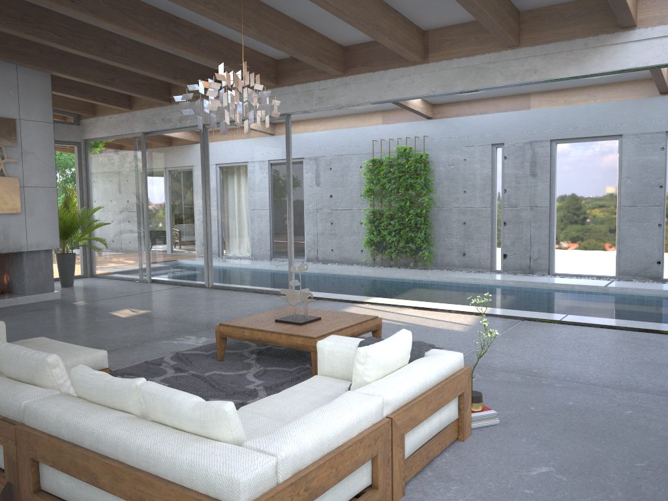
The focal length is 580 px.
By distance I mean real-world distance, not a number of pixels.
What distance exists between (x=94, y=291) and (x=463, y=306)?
239 inches

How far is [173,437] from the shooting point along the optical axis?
2.17 metres

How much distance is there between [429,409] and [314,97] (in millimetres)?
6056

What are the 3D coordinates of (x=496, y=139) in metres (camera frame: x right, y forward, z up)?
(3.11, 11.06, 2.13)

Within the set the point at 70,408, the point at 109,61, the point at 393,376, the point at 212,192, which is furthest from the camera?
the point at 212,192

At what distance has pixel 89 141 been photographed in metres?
11.4

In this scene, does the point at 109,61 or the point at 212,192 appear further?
the point at 212,192

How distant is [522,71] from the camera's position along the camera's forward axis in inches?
257

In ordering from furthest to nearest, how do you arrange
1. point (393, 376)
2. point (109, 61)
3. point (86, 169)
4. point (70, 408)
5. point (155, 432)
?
point (86, 169) → point (109, 61) → point (393, 376) → point (70, 408) → point (155, 432)

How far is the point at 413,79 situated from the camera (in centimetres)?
731

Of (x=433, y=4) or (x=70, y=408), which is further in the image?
(x=433, y=4)

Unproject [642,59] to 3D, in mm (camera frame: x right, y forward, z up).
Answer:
(3124, 5864, 1941)

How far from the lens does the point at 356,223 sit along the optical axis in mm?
12984

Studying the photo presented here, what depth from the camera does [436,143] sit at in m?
11.8

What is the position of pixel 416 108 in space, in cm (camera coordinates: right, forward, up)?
(160, 1122, 275)

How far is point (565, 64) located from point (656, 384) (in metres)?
3.59

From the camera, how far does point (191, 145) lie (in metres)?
9.87

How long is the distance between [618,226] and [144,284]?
8422 mm

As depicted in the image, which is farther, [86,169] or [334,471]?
[86,169]

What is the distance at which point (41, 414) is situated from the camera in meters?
2.54

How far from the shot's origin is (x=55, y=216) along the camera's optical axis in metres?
8.84

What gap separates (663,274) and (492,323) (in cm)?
486

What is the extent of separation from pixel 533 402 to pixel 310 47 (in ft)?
16.6
